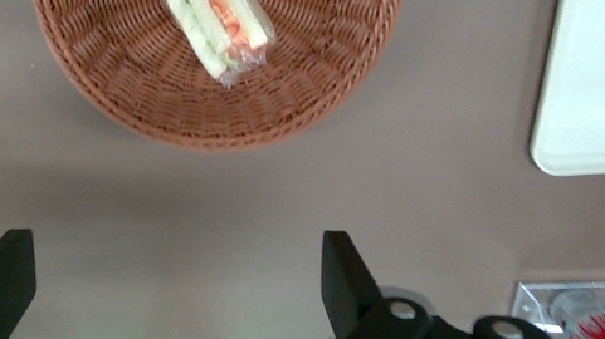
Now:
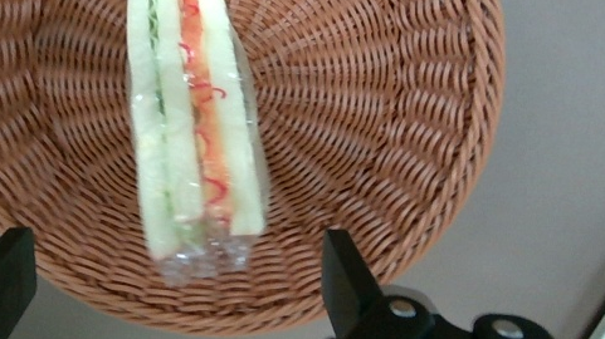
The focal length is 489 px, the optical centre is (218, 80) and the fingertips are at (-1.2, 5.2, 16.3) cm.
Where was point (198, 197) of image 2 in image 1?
[226, 36]
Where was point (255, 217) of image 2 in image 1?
[261, 34]
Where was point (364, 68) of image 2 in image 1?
out of view
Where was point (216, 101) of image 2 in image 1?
out of view
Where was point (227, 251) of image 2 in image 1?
[254, 62]
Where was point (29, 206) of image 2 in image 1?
[137, 105]
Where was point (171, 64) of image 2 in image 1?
out of view
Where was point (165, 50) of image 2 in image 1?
out of view
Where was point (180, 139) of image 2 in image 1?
[203, 11]
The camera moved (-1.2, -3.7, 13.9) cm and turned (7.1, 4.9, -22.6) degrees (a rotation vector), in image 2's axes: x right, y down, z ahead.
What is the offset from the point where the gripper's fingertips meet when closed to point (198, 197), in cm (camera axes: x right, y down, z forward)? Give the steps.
Match in image 1: (226, 36)
Lens distortion: small
With the camera's turn undone = (226, 36) rotated by (-7.1, -4.9, 22.6) degrees = (190, 93)
Shift in y = 93 − 197 = -104 px
Pixels from centre = 93 − 80 = 13 px
Depth = (focal length × move down − pixels from centre × move ahead) ÷ shift = (489 × (-3.7) − 13 × 13.9) ÷ (-104) = (-1809.3 − 180.7) ÷ (-104) = -1990 ÷ (-104) = 19.1 cm
Right of the camera = (x − centre x) × depth ÷ focal length = (198 − 218) × 19.1 ÷ 489 = -0.8 cm
Down from the camera = (y − centre y) × depth ÷ focal length = (197 − 80) × 19.1 ÷ 489 = 4.6 cm
From the fingertips = (right, down, depth) − fingertips = (-0.8, 4.6, 19.1) − (-1.2, 5.2, 16.3) = (0.4, -0.6, 2.8) cm
Between the fingers? no
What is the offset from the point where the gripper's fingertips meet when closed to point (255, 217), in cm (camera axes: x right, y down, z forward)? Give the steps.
Match in image 1: (261, 34)
Lens distortion: small
With the camera's turn undone = (261, 34) rotated by (-7.1, -4.9, 22.6) degrees = (223, 105)
Shift in y = 105 − 217 = -112 px
Pixels from centre = 105 − 80 = 25 px
Depth = (focal length × move down − pixels from centre × move ahead) ÷ shift = (489 × (-3.7) − 25 × 13.9) ÷ (-112) = (-1809.3 − 347.5) ÷ (-112) = -2156.8 ÷ (-112) = 19.3 cm
Right of the camera = (x − centre x) × depth ÷ focal length = (255 − 218) × 19.3 ÷ 489 = 1.5 cm
Down from the camera = (y − centre y) × depth ÷ focal length = (217 − 80) × 19.3 ÷ 489 = 5.4 cm
From the fingertips = (right, down, depth) − fingertips = (1.5, 5.4, 19.3) − (-1.2, 5.2, 16.3) = (2.7, 0.2, 3.0) cm
Between the fingers? no
